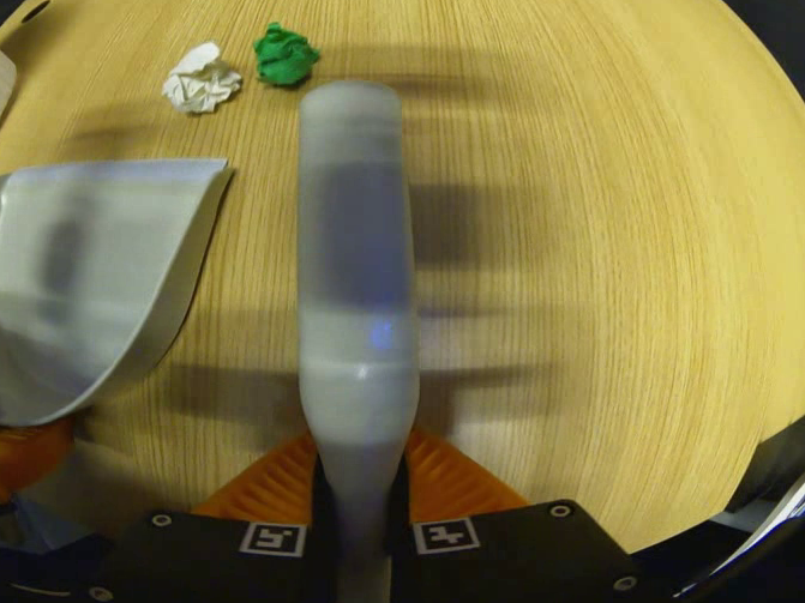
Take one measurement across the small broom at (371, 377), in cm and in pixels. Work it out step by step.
Actual span ≈ 3.4 cm
Opposite edges: (299, 378), (419, 377)
Apparent span = √((419 - 299)² + (378 - 377)²) = 120 px
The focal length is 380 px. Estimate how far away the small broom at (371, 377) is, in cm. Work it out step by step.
Depth = focal length × actual span / apparent span = 380 × 3.4 / 120 = 10.8 cm
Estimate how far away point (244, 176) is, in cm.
18.2
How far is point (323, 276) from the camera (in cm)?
10.4
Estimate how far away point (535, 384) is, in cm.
14.6
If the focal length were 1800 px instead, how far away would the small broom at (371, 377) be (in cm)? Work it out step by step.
Depth = focal length × actual span / apparent span = 1800 × 3.4 / 120 = 51.0 cm
